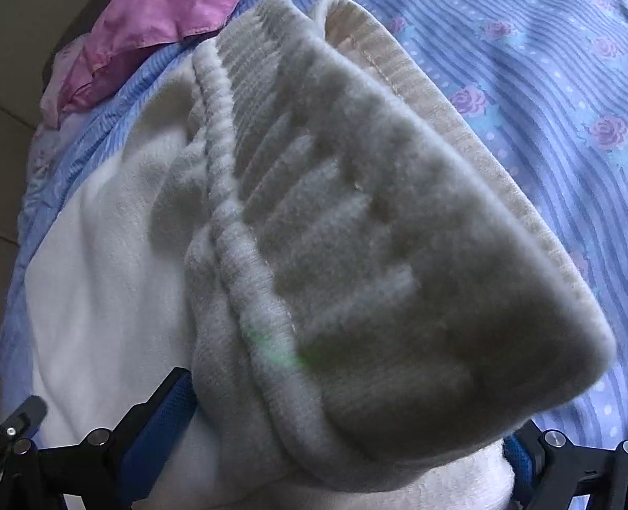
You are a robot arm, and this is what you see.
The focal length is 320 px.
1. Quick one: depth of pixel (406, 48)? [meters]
0.150 meters
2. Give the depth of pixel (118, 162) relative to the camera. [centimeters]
14.6 centimeters
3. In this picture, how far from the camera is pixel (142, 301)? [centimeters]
12.2 centimeters
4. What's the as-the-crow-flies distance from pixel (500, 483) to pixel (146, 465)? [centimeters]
9.3 centimeters
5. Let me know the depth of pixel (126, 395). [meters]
0.116 meters
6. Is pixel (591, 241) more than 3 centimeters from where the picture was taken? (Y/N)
Y
